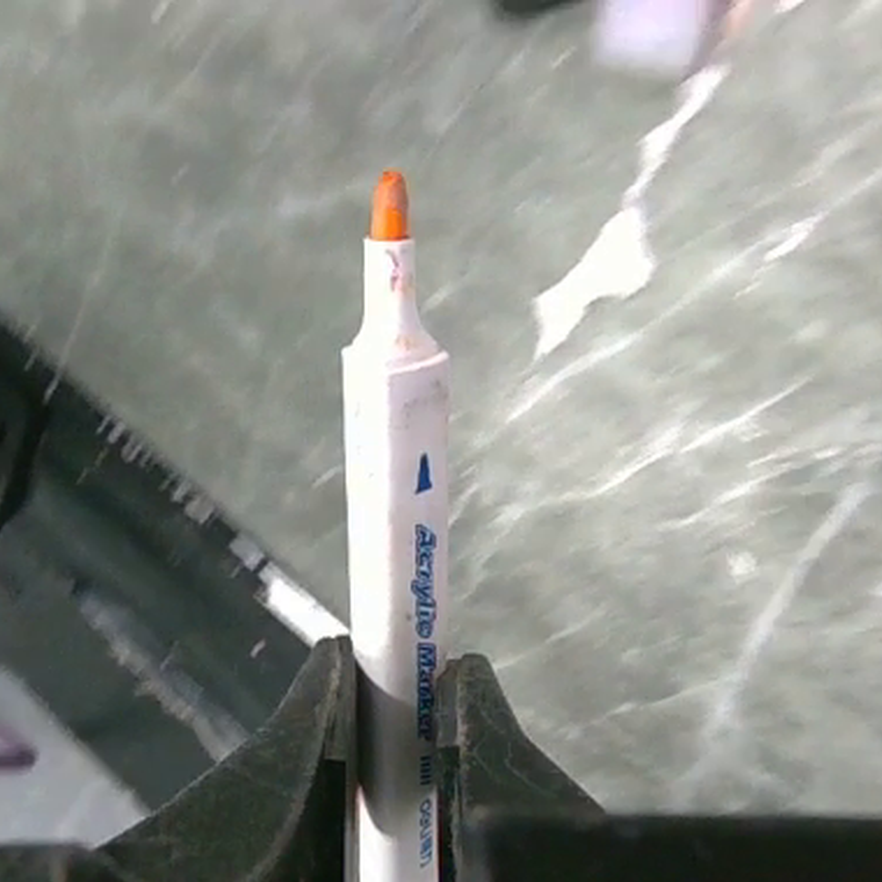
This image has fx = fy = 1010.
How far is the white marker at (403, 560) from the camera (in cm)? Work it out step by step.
Real size ≈ 1.3 cm
Endpoints: (349, 560), (446, 560)
Size in pixels = 446 - 349 = 97 px
Distance = focal length * real size / size in pixels = 1010 * 1.3 / 97 = 13.5 cm
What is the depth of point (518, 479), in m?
0.261
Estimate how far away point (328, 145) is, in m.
0.265
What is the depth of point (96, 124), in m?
0.303
